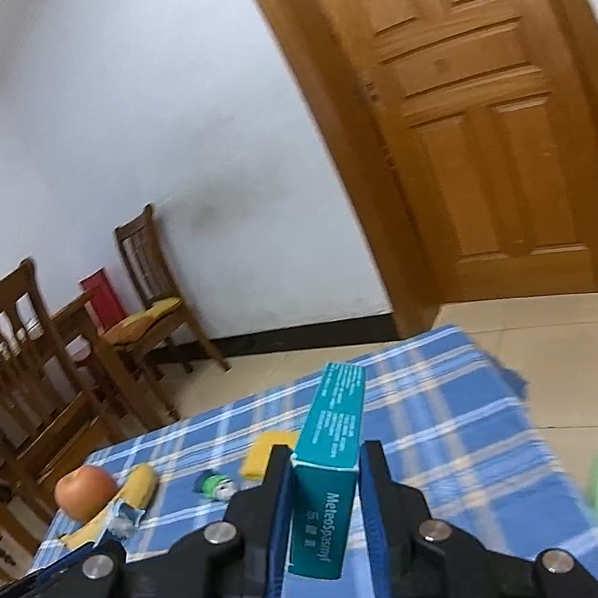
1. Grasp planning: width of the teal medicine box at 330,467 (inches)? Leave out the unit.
0.7
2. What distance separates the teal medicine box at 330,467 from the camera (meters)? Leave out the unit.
0.113
